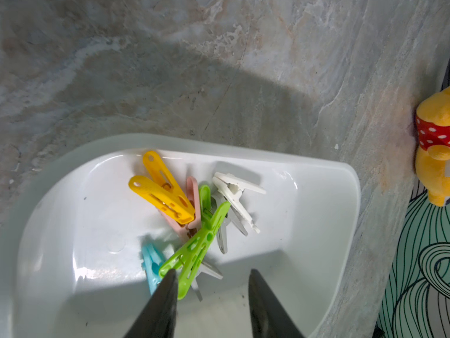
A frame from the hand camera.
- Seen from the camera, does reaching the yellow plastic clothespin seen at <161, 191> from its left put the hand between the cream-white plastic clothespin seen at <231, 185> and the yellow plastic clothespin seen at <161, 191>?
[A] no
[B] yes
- [A] no
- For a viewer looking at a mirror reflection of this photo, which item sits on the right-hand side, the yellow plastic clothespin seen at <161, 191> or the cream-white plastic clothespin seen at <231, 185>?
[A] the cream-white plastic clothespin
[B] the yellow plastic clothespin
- [B] the yellow plastic clothespin
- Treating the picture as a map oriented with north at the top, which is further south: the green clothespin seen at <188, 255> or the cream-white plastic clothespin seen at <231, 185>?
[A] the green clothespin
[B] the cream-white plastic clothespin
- [A] the green clothespin
